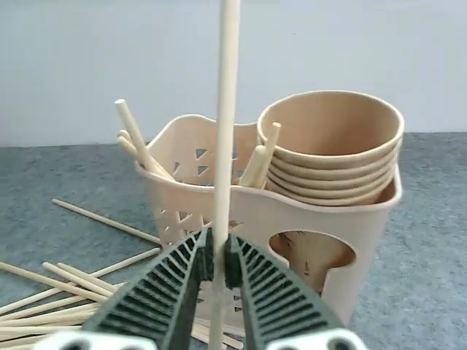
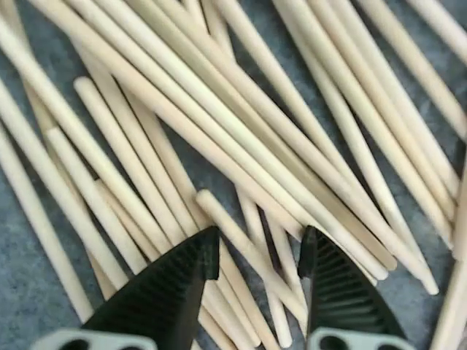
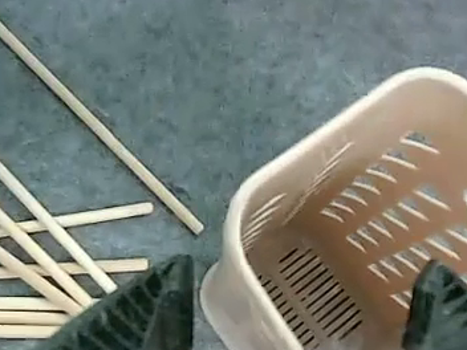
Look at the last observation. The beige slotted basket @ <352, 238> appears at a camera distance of 27.1 cm.
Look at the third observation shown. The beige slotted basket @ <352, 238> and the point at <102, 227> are 11.8 cm apart.
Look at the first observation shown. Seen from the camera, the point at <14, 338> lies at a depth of 27.3 cm.
